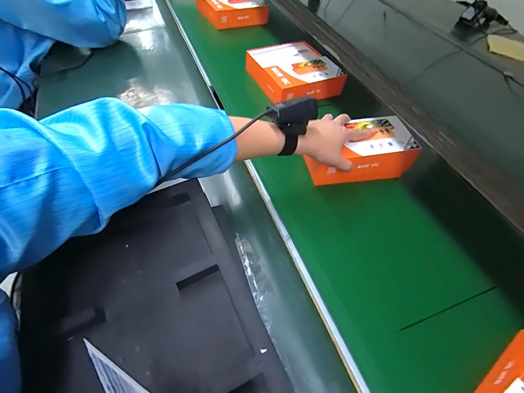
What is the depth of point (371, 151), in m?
0.47
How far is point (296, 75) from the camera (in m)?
0.66
